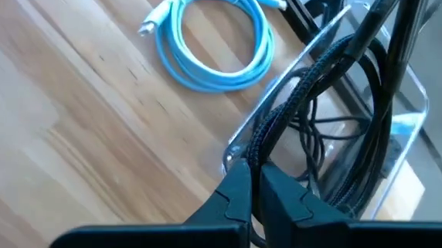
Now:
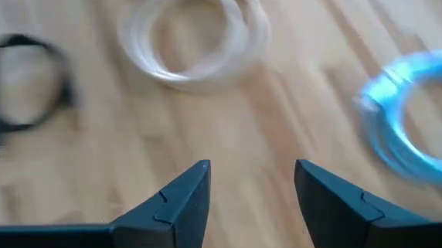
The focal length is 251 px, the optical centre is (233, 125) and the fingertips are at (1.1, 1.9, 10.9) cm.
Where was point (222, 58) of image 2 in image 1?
out of view
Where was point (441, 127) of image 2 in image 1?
[221, 41]
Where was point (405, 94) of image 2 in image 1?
[180, 11]
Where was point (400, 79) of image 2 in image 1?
out of view
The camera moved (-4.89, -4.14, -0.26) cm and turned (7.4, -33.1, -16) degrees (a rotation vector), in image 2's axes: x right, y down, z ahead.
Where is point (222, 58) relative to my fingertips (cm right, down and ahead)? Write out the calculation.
In image 1: out of view, so can't triangulate
Depth by eye ≈ 27.3 cm
Right of the camera = (x - centre x) × depth / focal length = (222 - 233) × 27.3 / 251 = -1.2 cm
Down from the camera = (y - centre y) × depth / focal length = (58 - 125) × 27.3 / 251 = -7.3 cm
From the fingertips = (right, down, depth) - fingertips = (-1.2, -7.3, 27.3) - (1.1, 1.9, 10.9) = (-2.3, -9.2, 16.4) cm
Between the fingers? no
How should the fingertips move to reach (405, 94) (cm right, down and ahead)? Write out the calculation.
In image 1: (180, 11)
Lens distortion: small
With the camera's turn undone = (180, 11) rotated by (-7.4, 33.1, 16) degrees = (359, 52)
Parallax in x = 359 - 405 = -46 px
Pixels from centre = 359 - 233 = 126 px
Depth = (focal length × move right - pixels from centre × move ahead) / parallax = (251 × (-4.89) - 126 × (-0.26)) / (-46) = (-1227.39 - (-32.76)) / (-46) = -1194.63 / (-46) = 26.0 cm
Right of the camera = (x - centre x) × depth / focal length = (405 - 233) × 26.0 / 251 = 17.8 cm
Down from the camera = (y - centre y) × depth / focal length = (94 - 125) × 26.0 / 251 = -3.2 cm
From the fingertips = (right, down, depth) - fingertips = (17.8, -3.2, 26.0) - (1.1, 1.9, 10.9) = (16.7, -5.1, 15.1) cm
Between the fingers? no
